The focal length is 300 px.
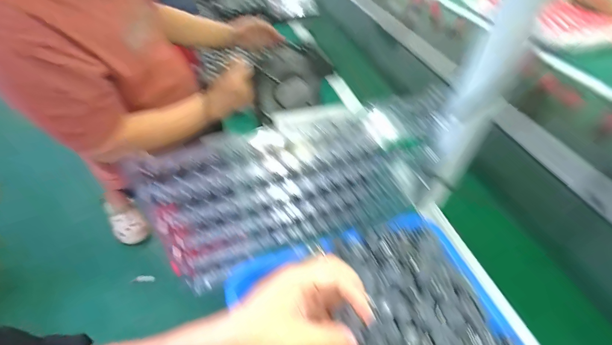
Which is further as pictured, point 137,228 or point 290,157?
point 137,228

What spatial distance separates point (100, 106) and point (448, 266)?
632mm

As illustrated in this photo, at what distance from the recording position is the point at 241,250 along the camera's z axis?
41.1 centimetres

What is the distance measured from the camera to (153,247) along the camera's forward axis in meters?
1.366

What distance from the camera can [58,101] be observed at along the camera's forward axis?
503 millimetres

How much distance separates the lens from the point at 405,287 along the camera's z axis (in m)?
0.372

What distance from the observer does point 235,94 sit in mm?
696

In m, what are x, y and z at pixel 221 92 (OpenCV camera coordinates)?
(-0.193, -0.183, 0.687)

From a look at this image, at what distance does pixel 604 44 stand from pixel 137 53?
133.8cm

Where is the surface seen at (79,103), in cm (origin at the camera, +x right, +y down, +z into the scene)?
(-39.2, -11.9, 51.8)

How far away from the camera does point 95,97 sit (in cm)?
52.9

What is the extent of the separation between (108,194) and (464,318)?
140.1 cm

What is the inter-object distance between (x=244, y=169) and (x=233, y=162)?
0.051ft

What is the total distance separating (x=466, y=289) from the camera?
1.272 ft

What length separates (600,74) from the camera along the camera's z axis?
3.000 ft

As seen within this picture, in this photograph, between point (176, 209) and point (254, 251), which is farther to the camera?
point (254, 251)

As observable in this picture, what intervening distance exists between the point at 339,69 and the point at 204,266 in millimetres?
1014

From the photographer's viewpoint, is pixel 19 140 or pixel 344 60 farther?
pixel 19 140

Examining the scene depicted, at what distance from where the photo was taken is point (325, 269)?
0.293 m

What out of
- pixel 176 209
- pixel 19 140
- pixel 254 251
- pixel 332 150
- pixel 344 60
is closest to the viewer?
pixel 176 209

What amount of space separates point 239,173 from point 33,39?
0.443 meters

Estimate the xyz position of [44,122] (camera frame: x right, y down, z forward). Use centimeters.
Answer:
(-44.7, -8.6, 51.2)

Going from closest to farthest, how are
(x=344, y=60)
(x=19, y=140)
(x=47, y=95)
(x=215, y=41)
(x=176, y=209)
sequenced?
(x=176, y=209) < (x=47, y=95) < (x=215, y=41) < (x=344, y=60) < (x=19, y=140)
